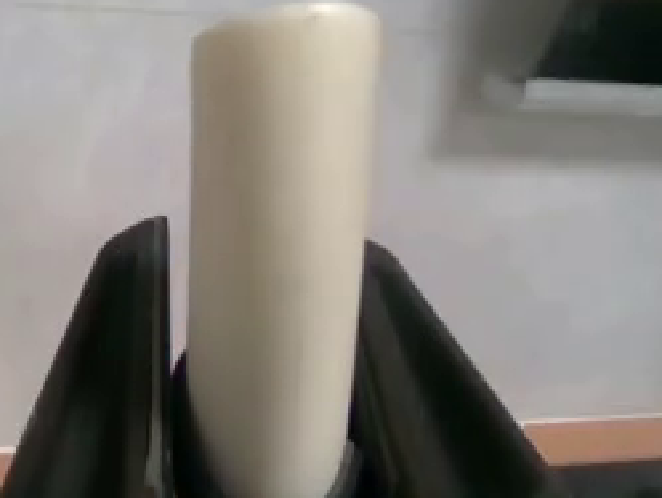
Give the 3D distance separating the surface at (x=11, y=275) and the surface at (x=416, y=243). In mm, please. about 365 mm
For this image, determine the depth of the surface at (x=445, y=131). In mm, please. about 780 mm
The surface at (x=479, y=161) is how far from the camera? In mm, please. about 807 mm
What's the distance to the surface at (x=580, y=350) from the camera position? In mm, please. about 980 mm
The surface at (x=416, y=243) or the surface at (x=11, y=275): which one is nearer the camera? the surface at (x=11, y=275)
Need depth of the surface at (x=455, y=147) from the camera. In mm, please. about 791 mm
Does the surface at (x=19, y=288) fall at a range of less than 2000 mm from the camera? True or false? true
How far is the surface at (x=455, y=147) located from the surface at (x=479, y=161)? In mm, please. about 30 mm
